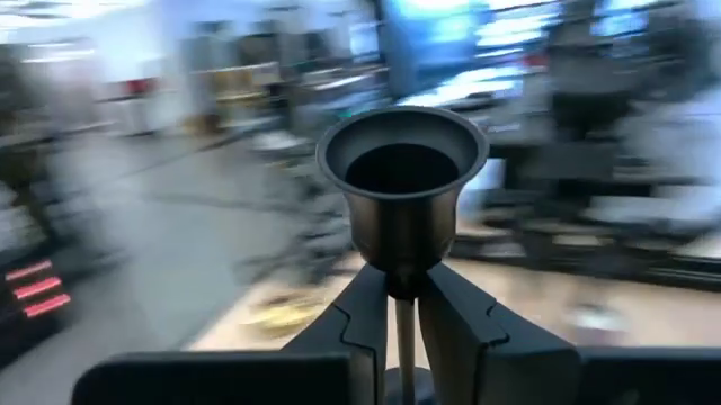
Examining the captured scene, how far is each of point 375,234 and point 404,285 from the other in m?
0.02

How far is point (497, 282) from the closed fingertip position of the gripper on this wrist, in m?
0.57

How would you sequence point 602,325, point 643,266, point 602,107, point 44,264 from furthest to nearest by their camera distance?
point 44,264
point 643,266
point 602,325
point 602,107

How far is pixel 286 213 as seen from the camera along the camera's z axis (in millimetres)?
2892

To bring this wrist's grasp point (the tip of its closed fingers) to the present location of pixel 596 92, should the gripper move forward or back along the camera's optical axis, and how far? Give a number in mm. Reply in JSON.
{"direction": "forward", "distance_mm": 209}

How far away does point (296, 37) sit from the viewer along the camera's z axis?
3.57 meters

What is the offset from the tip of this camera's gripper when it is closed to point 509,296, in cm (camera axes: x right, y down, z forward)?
(22.5, 12.6, 47.6)

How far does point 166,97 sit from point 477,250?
4326 millimetres

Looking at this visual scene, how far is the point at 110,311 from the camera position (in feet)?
6.92

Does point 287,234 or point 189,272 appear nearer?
point 189,272

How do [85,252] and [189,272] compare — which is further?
[85,252]

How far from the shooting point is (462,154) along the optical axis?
0.08m

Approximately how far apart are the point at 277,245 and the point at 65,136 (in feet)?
6.60

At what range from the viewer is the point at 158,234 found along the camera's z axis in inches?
119.25

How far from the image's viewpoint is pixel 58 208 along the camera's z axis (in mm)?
2490

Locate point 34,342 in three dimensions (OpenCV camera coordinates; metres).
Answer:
(-1.715, 0.711, 1.883)

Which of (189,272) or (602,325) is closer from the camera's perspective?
(602,325)

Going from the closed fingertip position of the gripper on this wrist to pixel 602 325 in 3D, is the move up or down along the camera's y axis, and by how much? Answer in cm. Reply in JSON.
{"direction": "down", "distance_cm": 13.9}

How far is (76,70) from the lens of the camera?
11.156 feet

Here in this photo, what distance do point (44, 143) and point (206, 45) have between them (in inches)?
73.41

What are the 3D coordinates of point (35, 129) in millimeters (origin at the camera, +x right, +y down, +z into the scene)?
(-2251, -525, 2475)

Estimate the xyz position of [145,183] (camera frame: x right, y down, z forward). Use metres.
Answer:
(-2.463, -0.254, 4.099)

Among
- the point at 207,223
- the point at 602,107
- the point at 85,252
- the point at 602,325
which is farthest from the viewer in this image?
the point at 207,223

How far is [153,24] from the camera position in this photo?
3.78m

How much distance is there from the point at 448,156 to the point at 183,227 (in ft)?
11.16

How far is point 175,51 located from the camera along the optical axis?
12.632 feet

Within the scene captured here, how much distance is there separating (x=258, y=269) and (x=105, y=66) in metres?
3.10
